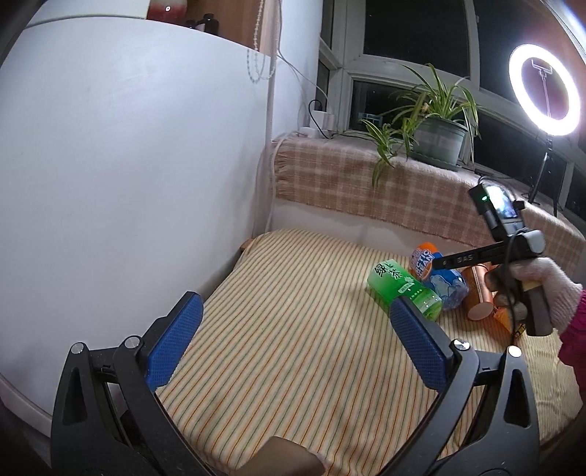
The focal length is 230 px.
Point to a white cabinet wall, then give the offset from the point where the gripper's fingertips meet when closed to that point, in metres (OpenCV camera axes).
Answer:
(128, 183), offset (-0.188, -0.090, 0.072)

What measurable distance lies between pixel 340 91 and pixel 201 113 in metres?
0.931

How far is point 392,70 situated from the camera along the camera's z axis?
82.7cm

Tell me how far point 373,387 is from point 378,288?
15.2cm

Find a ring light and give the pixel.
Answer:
(546, 88)

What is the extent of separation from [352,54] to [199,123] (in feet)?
3.364

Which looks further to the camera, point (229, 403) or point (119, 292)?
point (119, 292)

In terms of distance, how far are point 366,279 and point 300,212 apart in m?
0.218

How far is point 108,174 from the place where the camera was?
174 millimetres

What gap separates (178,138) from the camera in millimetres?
253

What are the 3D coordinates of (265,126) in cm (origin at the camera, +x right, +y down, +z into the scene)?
(-6.1, -22.8, 44.5)

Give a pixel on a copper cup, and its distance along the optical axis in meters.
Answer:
[480, 293], 0.264 meters

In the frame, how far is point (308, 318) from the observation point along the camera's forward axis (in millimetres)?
294

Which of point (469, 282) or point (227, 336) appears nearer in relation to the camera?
point (227, 336)

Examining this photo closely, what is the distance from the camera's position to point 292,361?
0.233 meters

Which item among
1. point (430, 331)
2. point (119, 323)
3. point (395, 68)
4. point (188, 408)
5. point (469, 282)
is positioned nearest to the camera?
point (430, 331)

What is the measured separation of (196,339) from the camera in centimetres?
24.4

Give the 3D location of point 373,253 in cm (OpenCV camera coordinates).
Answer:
(16.6, 4.4, 45.4)

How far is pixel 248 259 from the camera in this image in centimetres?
40.8

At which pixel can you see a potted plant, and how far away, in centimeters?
(436,136), 40.7 centimeters

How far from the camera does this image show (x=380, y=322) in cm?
28.9
